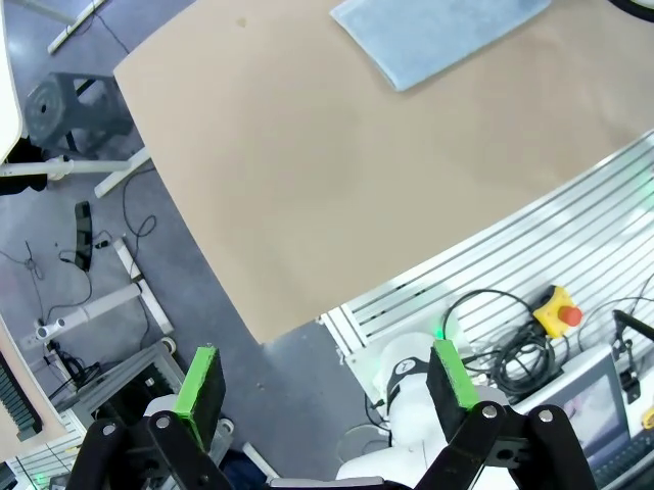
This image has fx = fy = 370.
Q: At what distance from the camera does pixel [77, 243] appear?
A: About 163.1 cm.
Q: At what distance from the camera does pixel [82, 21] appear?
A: About 142.7 cm.
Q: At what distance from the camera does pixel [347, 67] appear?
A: About 52.6 cm.
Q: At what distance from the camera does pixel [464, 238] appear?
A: About 54.9 cm.
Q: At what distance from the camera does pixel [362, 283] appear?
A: About 58.3 cm.
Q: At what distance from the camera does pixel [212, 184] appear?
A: About 58.7 cm.
